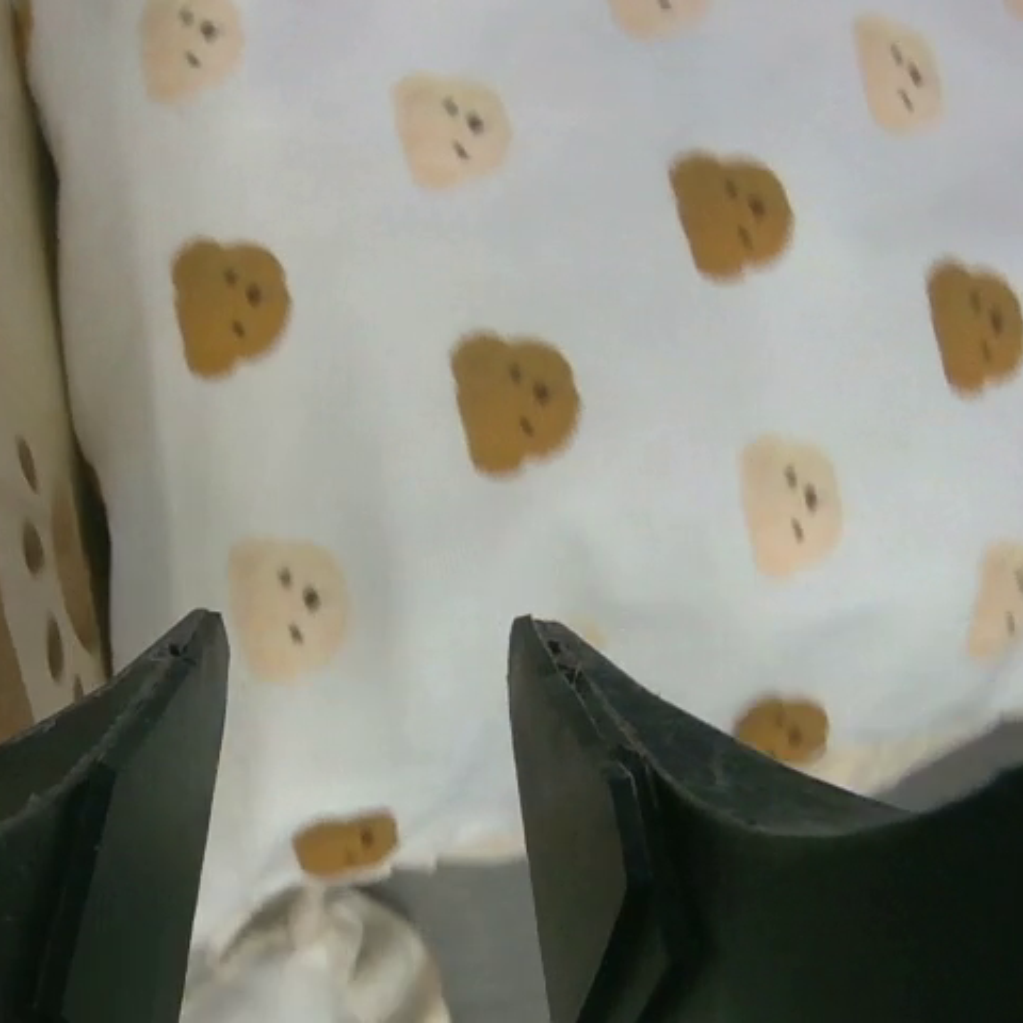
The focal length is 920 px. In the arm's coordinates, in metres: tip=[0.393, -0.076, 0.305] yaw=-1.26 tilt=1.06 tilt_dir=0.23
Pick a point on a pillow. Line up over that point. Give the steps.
Pillow: at (721, 331)
Spot straight below the gripper: (332, 649)
Error right in the picture ≈ 0.106 m
Error up in the picture ≈ 0.088 m
Picture right, in the arm's axes = (cos(yaw), sin(yaw)) = (cos(-1.26), sin(-1.26)) = (0.306, -0.952)
Picture up, in the arm's axes = (-sin(yaw), cos(yaw)) = (0.952, 0.306)
Move = error right × picture right + error up × picture up = 0.106 × (0.306, -0.952) + 0.088 × (0.952, 0.306) = (0.116, -0.074) m
Goal = tip + move = (0.393, -0.076) + (0.116, -0.074) = (0.509, -0.150) m
Length of the move = √(0.116² + (-0.074)²) = 0.138 m
Lined up before moving (within 0.02 m)? 0.138 ≥ 0.02, so no
